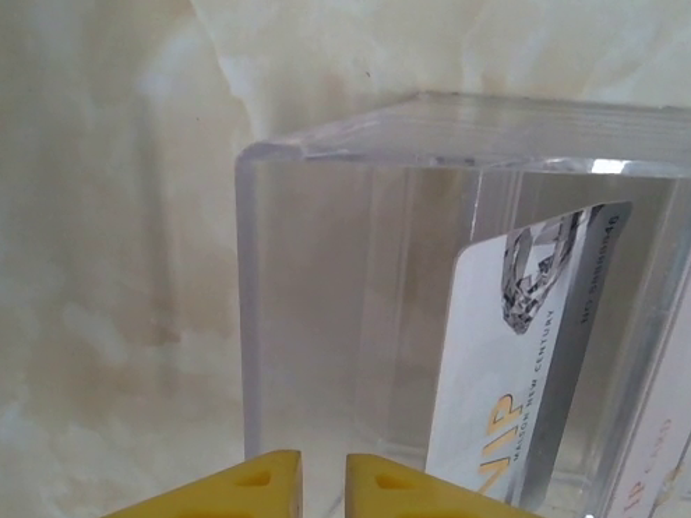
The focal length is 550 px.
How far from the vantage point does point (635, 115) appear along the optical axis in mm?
126

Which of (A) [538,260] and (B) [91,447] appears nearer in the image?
(A) [538,260]

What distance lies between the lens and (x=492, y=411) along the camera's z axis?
4.09 inches

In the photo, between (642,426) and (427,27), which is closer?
(642,426)

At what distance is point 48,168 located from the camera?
0.155 m

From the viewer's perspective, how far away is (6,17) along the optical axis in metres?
0.141

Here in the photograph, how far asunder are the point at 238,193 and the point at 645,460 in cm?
11.4

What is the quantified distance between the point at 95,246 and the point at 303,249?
0.213 ft

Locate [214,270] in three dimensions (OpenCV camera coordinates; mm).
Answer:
(-38, 3, 159)

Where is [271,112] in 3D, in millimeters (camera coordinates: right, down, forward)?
(-19, -37, 139)

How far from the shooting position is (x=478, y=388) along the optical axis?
0.099 meters

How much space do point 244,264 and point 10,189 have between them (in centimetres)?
7.5

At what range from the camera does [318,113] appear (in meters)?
0.137

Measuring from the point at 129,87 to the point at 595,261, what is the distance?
12.0cm

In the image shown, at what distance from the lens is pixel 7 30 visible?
0.142m

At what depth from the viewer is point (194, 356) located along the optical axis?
17.2cm
